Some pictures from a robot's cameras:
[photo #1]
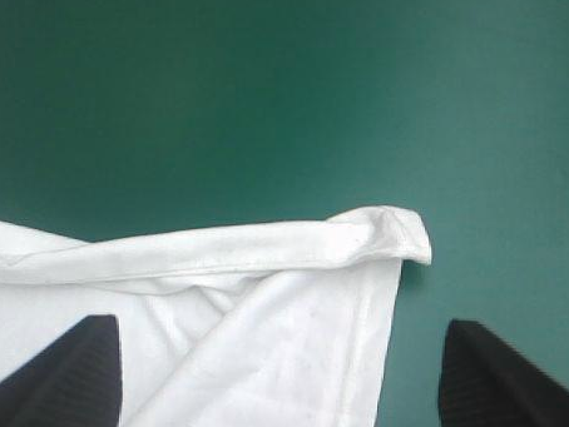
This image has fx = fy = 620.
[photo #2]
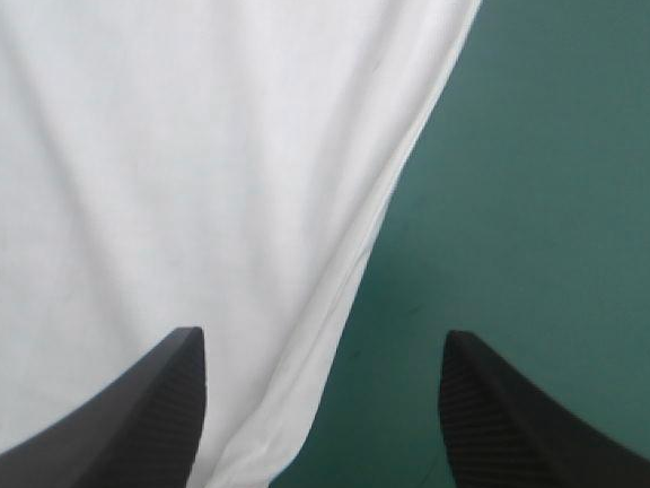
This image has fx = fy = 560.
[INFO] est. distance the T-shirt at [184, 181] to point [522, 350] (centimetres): 16.7
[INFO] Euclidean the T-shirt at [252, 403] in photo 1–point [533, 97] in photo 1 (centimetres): 25.0
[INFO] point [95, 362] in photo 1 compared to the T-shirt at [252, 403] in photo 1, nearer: point [95, 362] in photo 1
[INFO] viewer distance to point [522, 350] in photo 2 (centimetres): 25.3
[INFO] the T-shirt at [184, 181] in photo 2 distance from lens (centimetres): 24.3
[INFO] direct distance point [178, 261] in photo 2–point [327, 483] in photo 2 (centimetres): 12.0
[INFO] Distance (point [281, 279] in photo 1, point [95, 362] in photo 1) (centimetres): 25.2
